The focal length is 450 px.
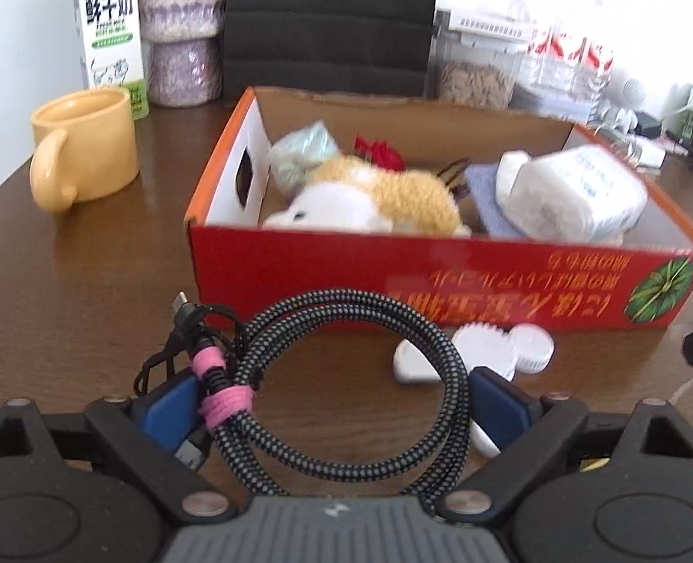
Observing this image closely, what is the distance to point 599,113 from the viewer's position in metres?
0.616

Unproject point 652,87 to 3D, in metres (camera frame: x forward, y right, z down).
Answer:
(0.609, 0.551, -0.340)

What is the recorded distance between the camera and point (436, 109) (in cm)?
38.2

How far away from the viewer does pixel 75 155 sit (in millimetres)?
302

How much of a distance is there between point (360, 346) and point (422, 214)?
9.0cm

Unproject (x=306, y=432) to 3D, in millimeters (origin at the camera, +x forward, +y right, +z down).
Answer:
(198, -18, 70)

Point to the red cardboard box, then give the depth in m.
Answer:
(449, 276), 0.219 m

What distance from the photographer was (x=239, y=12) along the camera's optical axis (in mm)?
455

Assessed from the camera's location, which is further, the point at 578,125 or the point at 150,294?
the point at 578,125

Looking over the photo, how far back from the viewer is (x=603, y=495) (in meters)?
0.056

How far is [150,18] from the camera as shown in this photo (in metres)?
0.436

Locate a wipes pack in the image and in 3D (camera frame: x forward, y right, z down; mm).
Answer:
(574, 195), at (237, 135, -49)

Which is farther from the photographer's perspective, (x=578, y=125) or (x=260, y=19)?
(x=260, y=19)

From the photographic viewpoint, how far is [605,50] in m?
0.532

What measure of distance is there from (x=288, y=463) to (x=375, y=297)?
0.067 meters

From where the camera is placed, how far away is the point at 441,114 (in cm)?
38.6

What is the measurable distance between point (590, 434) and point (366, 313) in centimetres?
9.2

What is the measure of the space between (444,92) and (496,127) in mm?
159

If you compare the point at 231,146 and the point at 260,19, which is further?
the point at 260,19

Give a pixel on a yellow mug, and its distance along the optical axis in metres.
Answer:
[86, 156], 0.309 metres

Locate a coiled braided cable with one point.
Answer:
(341, 396)

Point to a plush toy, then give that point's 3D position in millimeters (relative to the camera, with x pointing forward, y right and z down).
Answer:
(371, 205), at (257, 15, -44)
